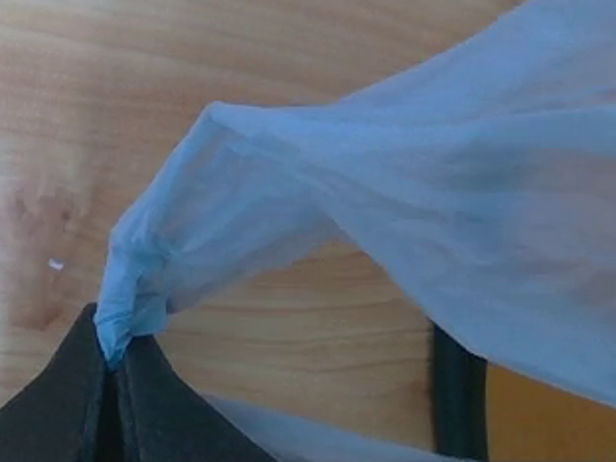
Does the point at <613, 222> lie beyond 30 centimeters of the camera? No.
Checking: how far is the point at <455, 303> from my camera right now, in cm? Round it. 18 centimeters from the camera.
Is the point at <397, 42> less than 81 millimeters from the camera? No.
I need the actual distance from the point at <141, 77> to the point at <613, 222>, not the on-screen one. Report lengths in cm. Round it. About 10 centimeters, straight-line.
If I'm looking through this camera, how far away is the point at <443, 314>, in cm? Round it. About 17 centimeters.
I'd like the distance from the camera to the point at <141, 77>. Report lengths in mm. I'd estimate 148 millimeters.
